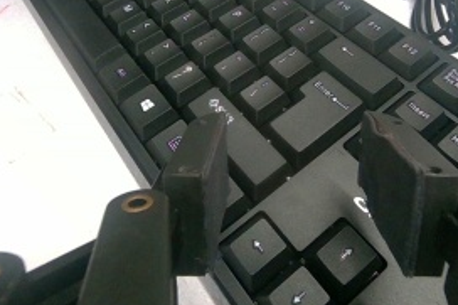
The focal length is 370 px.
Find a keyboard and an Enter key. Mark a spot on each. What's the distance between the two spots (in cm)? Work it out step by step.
Keyboard: pixel (184, 12), depth ~ 17.8 cm
Enter key: pixel (293, 128), depth ~ 13.5 cm
Gap across the image ~ 7.5 cm
Depth gap = 17.8 - 13.5 = 4.3 cm
Straight-line distance = sqrt(gap across the image**2 + depth gap**2) = sqrt(7.5**2 + 4.3**2) = 8.6 cm
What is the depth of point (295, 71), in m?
0.15
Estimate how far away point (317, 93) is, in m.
0.14
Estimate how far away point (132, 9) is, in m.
0.18
